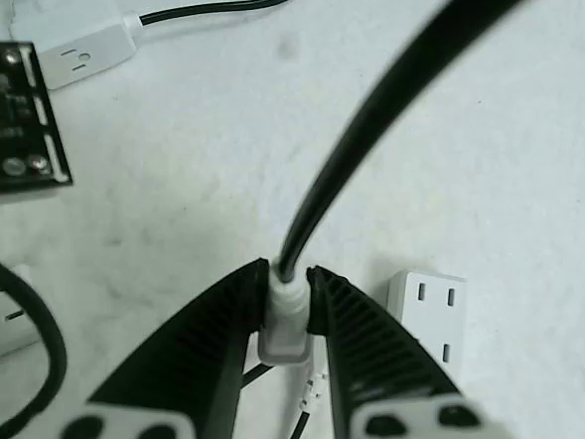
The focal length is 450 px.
Depth comparison of pixel column 533, row 58 and pixel column 348, row 409: the farther is pixel column 533, row 58.
Pixel column 348, row 409 and the small white plug at column 282, row 332 sit about 46 mm from each other.
Relative to the camera, the small white plug at column 282, row 332 sits at a depth of 126 mm.
The scene depth at pixel column 446, row 427 is 74 mm.
From the lens, pixel column 293, row 85 is about 229 mm away.
